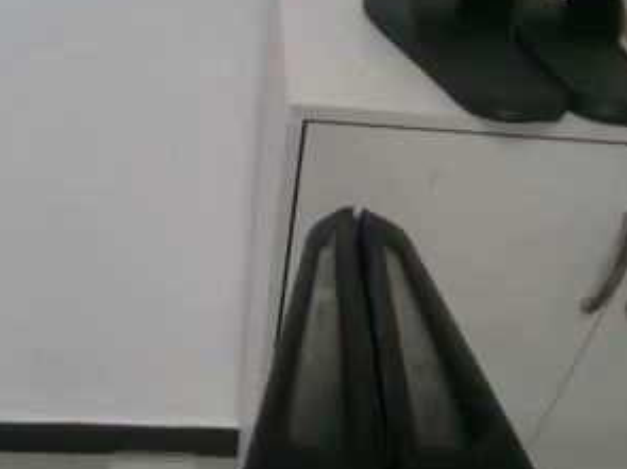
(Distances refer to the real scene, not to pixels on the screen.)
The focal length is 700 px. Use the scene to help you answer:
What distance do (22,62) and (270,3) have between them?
0.821 ft

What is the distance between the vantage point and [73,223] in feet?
2.581

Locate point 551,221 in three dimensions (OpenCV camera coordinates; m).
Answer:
(0.163, -0.009, 0.481)

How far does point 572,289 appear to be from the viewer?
52.7cm

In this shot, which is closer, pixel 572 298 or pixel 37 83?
pixel 572 298

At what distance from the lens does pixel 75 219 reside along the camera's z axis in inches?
30.83

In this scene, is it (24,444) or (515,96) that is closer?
(515,96)

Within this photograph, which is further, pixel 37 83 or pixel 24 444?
pixel 24 444

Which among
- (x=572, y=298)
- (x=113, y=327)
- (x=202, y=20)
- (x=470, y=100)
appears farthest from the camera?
(x=113, y=327)

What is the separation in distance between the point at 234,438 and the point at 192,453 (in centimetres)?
7.5

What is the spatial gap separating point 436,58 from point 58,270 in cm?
56.3

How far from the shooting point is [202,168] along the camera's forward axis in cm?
75.7

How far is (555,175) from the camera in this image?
0.456 m

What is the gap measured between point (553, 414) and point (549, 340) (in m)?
0.107

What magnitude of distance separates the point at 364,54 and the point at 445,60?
0.056 meters

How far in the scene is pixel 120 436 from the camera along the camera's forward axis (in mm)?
1011

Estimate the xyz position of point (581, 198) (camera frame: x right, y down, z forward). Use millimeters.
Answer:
(180, -24, 470)

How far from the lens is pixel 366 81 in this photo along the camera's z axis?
0.439 meters

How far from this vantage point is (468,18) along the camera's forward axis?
511mm

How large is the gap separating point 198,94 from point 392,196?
33.0 centimetres

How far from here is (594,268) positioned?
0.514 metres

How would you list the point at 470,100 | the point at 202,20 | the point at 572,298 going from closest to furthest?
the point at 470,100 → the point at 572,298 → the point at 202,20

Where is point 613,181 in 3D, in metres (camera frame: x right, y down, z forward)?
(0.199, -0.035, 0.464)
